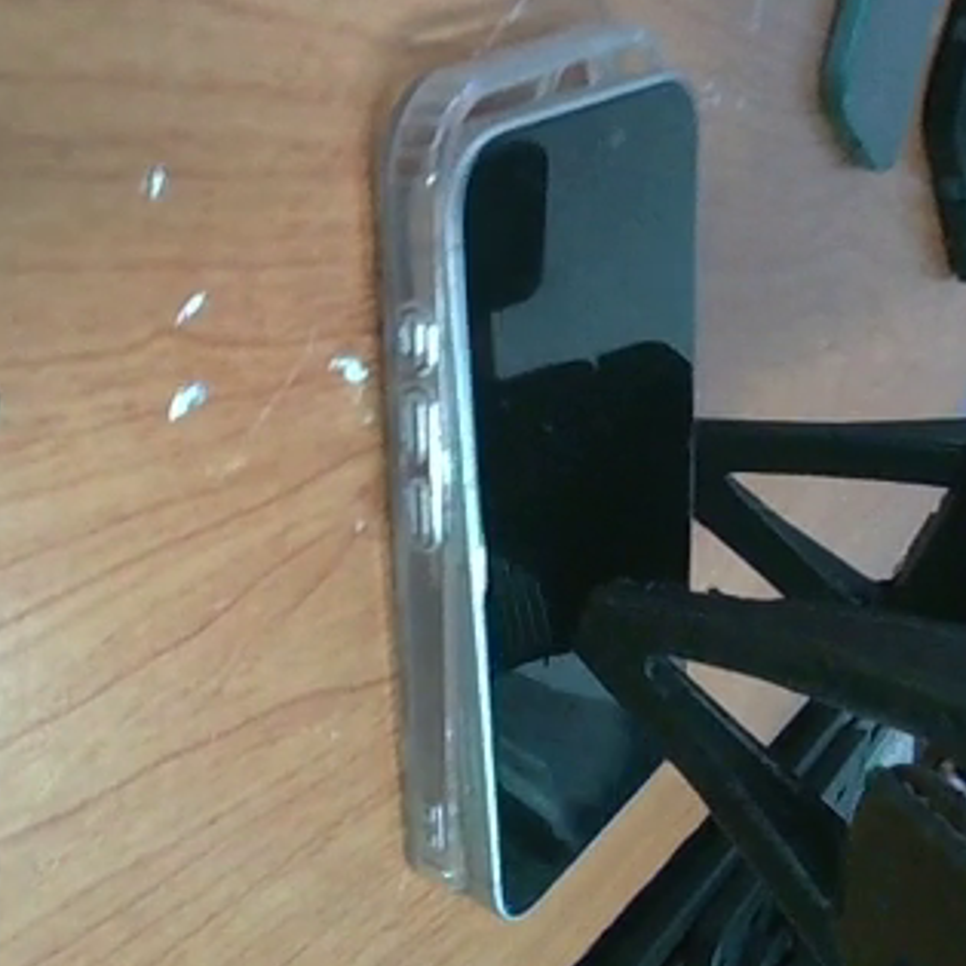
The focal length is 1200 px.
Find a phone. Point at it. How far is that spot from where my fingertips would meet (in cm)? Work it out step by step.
Where the fingertips would meet: at (411, 841), depth ≈ 9.5 cm
Phone: at (538, 182), depth ≈ 18.2 cm
Ahead = object depth - fingertip depth = 18.2 - 9.5 = 8.7 cm
Right of the fingertips ≈ 2.0 cm
Down from the fingertips ≈ -6.8 cm
Distance = sqrt(ahead^2 + right^2 + down^2) = sqrt(8.7^2 + 2.0^2 + (-6.8)^2) = 11.2 cm
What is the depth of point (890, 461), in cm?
25.2
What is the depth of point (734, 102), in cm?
28.0
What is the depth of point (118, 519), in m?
0.142
